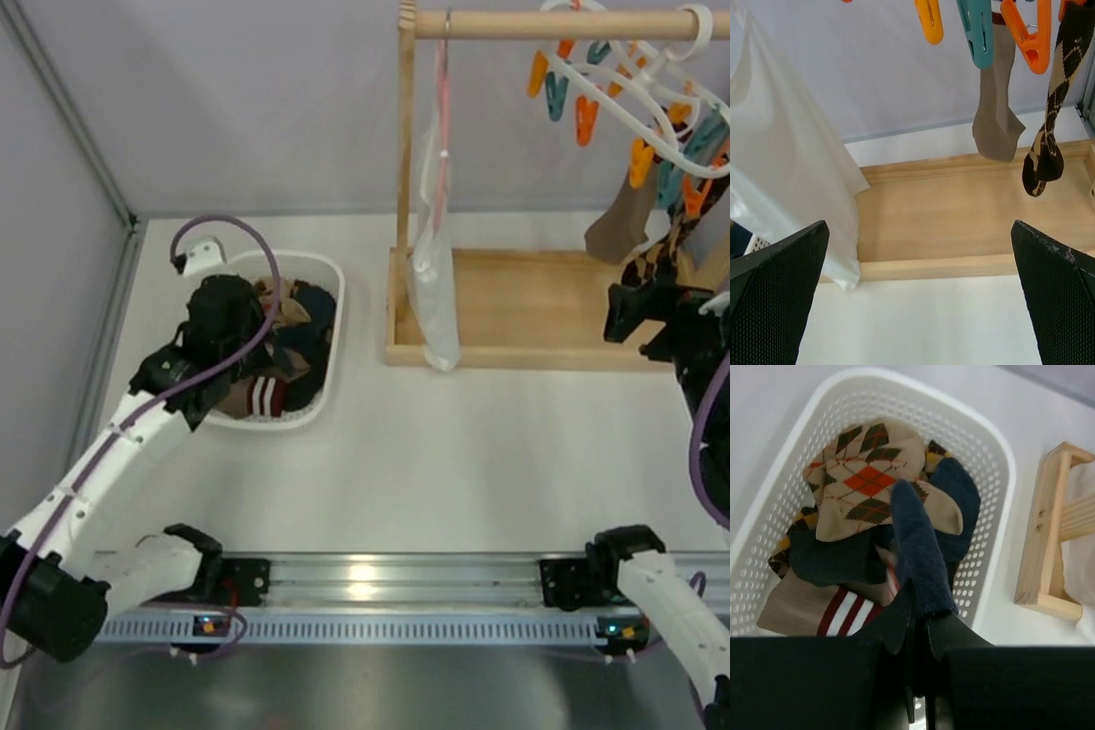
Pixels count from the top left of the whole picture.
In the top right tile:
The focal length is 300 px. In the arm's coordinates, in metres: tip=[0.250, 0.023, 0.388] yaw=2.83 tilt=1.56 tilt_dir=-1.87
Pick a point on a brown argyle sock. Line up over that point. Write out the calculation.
Brown argyle sock: pixel (1057, 106)
Spot straight below the gripper: (976, 356)
Gap right in the image ≈ 0.117 m
Gap up in the image ≈ 0.159 m
Image right, in the arm's axes = (cos(yaw), sin(yaw)) = (cos(2.83), sin(2.83)) = (-0.952, 0.307)
Image up, in the arm's axes = (-sin(yaw), cos(yaw)) = (-0.307, -0.952)
Move = gap right × image right + gap up × image up = 0.117 × (-0.952, 0.307) + 0.159 × (-0.307, -0.952) = (-0.160, -0.115) m
New position = tip + move = (0.250, 0.023) + (-0.160, -0.115) = (0.090, -0.092) m
Distance to move = √((-0.160)² + (-0.115)²) = 0.197 m
Lined up before the move (within 0.02 m)? 0.197 ≥ 0.02, so no
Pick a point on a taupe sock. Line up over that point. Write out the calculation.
Taupe sock: pixel (996, 114)
Spot straight below the gripper: (976, 356)
Gap right in the image ≈ 0.069 m
Gap up in the image ≈ 0.232 m
Image right, in the arm's axes = (cos(yaw), sin(yaw)) = (cos(2.83), sin(2.83)) = (-0.952, 0.307)
Image up, in the arm's axes = (-sin(yaw), cos(yaw)) = (-0.307, -0.952)
Move = gap right × image right + gap up × image up = 0.069 × (-0.952, 0.307) + 0.232 × (-0.307, -0.952) = (-0.137, -0.200) m
New position = tip + move = (0.250, 0.023) + (-0.137, -0.200) = (0.113, -0.177) m
Distance to move = √((-0.137)² + (-0.200)²) = 0.242 m
Lined up before the move (within 0.02 m)? 0.242 ≥ 0.02, so no
